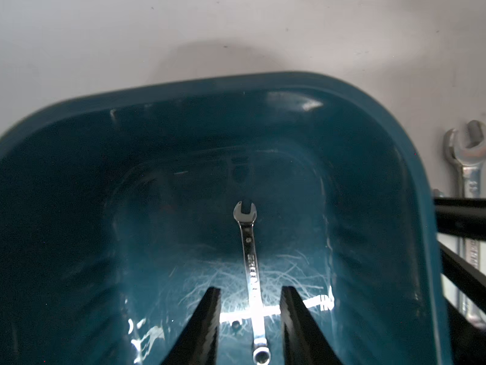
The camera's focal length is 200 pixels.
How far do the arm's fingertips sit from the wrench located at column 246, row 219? 4.3 cm
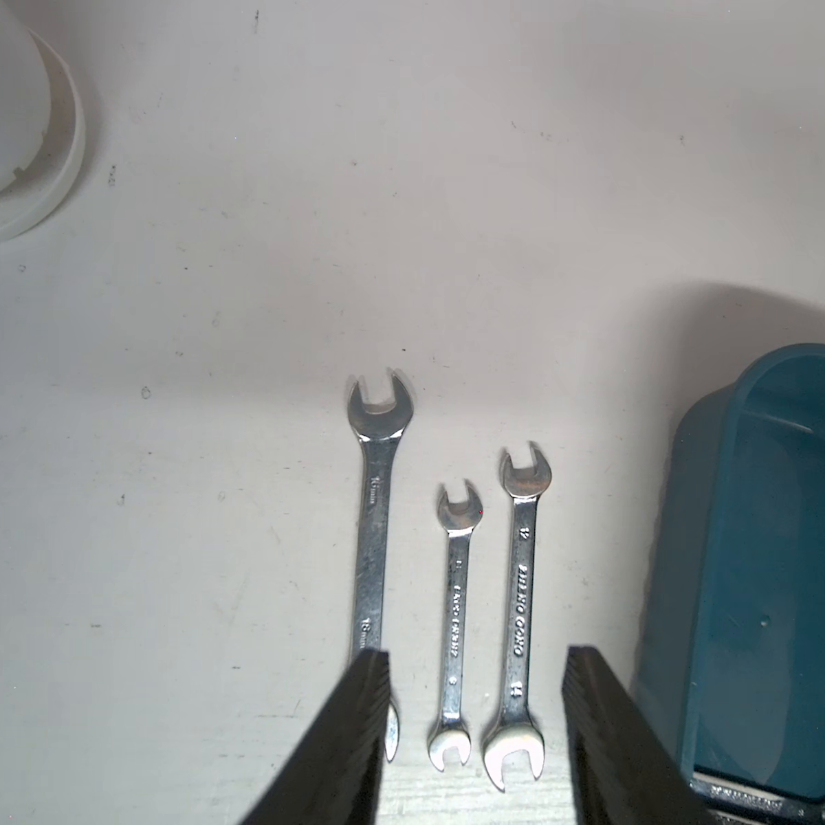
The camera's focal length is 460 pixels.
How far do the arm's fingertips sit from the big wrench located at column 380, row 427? 15.8 cm
